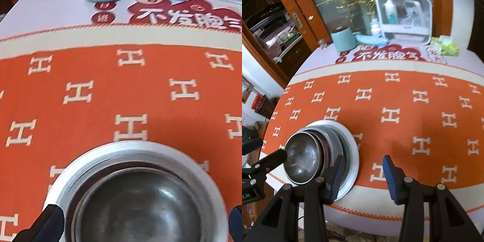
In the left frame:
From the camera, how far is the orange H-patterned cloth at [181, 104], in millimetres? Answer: 344 millimetres.
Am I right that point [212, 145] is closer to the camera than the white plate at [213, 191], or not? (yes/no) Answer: No.
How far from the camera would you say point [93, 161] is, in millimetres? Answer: 281 millimetres.
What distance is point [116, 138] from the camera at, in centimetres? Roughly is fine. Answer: 32 centimetres.
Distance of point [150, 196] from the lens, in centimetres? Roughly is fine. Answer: 19 centimetres.
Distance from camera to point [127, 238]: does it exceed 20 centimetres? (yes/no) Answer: No.
